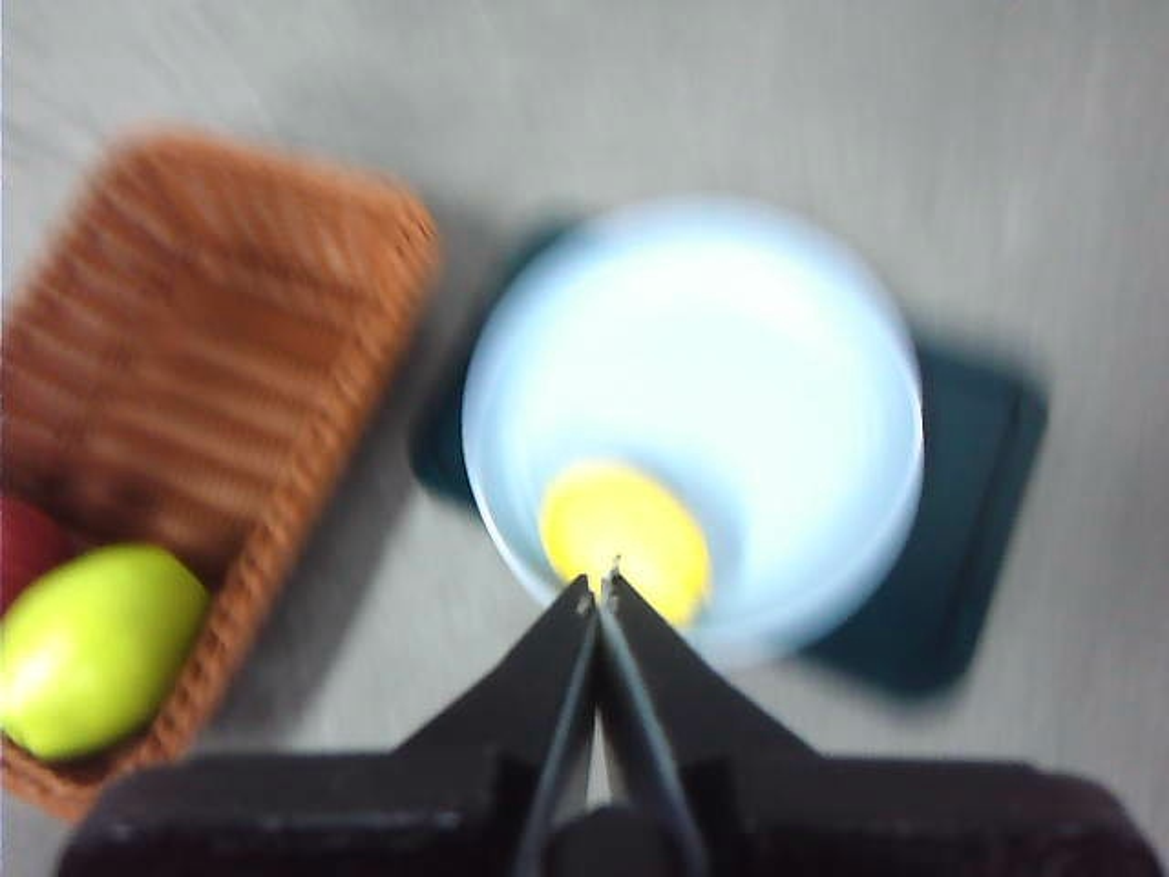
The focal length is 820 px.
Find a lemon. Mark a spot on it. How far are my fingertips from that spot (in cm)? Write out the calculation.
Where the fingertips would meet: at (605, 633), depth ≈ 12.3 cm
Lemon: at (625, 539), depth ≈ 32.1 cm
Forward = object depth - fingertip depth = 32.1 - 12.3 = 19.8 cm
Right of the fingertips ≈ 0.9 cm
Down from the fingertips ≈ 1.1 cm
Straight-line distance = √(forward² + right² + down²) = √(19.8² + 0.9² + 1.1²) = 19.9 cm
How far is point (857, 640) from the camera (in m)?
0.35
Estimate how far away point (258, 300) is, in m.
0.45
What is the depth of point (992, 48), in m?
0.46
